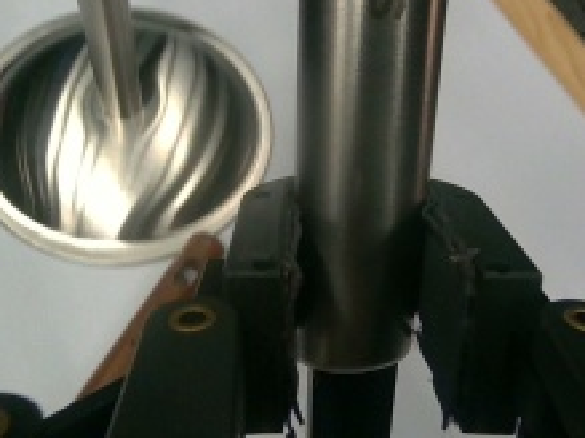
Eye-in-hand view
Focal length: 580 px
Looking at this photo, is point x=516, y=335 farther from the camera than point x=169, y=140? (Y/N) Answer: N
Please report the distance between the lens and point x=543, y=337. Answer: I'd say 69 millimetres.
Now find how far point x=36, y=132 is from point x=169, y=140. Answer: About 63 millimetres apart.
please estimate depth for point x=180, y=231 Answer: Approximately 271 millimetres.
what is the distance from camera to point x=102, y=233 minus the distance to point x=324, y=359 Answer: It's 167 millimetres deeper.
